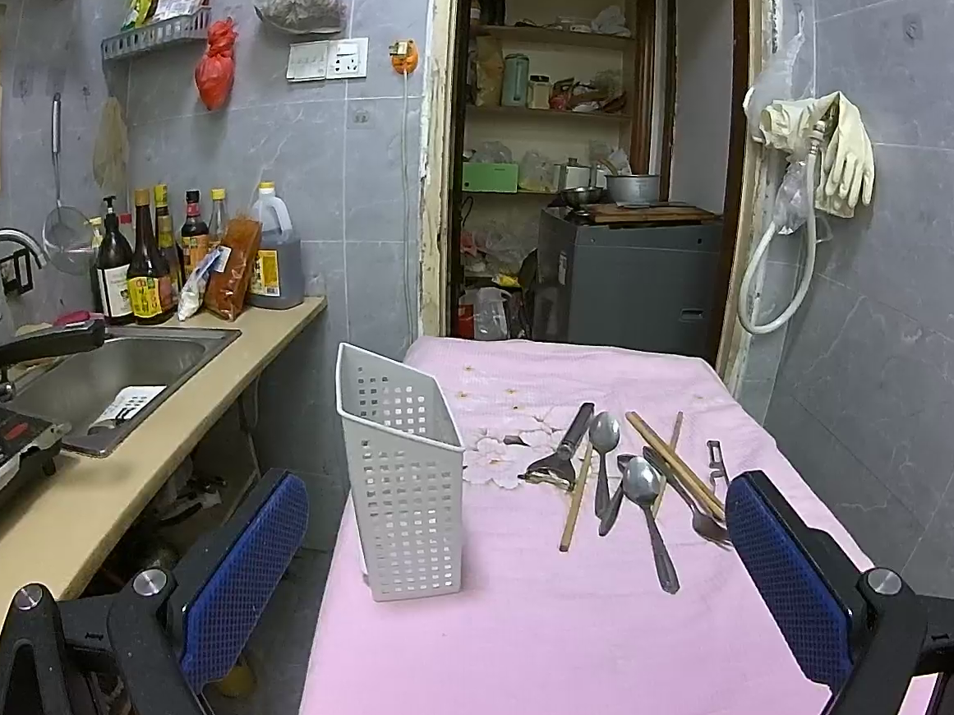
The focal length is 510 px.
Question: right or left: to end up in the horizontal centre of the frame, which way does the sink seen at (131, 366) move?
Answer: right

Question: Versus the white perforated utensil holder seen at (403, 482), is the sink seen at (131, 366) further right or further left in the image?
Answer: left

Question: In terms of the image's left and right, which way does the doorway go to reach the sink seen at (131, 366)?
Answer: left

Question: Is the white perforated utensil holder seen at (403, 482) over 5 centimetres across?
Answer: yep

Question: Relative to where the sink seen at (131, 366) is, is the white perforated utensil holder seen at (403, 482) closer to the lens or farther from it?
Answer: closer

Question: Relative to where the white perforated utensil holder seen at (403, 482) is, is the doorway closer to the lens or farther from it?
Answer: farther

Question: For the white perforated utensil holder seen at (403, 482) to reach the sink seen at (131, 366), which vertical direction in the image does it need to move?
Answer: up

